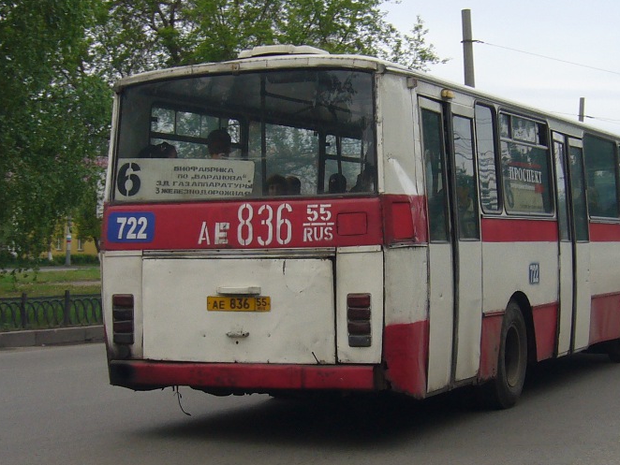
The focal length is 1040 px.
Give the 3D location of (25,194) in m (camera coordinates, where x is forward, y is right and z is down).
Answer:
(21.54, -5.76, -0.79)

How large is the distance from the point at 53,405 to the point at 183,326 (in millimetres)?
2636

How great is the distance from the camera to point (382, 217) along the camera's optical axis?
7.57 m

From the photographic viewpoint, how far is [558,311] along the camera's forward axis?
36.2 feet

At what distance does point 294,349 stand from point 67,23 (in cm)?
1623

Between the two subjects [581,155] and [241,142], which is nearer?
[241,142]

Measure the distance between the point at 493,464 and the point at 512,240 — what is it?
3039mm

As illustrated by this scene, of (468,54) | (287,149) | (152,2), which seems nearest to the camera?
(287,149)

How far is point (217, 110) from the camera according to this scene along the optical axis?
8.35 m

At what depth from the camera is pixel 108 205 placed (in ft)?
28.3

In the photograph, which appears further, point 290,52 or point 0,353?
point 0,353

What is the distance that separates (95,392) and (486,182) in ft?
15.5

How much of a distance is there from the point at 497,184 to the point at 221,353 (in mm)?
3208

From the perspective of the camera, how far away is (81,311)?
20194mm

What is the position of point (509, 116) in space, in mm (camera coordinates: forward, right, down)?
(10148, 1966, -1142)

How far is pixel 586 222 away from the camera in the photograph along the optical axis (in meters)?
12.0

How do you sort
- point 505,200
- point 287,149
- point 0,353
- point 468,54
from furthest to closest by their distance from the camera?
1. point 468,54
2. point 0,353
3. point 505,200
4. point 287,149

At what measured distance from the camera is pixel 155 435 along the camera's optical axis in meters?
8.50

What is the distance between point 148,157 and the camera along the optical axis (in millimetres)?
8599

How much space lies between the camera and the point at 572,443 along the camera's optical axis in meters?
8.08

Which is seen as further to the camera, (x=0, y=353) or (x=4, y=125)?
(x=4, y=125)

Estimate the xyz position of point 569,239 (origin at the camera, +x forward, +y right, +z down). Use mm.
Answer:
(11423, 2878, 85)

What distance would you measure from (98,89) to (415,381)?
17925 millimetres
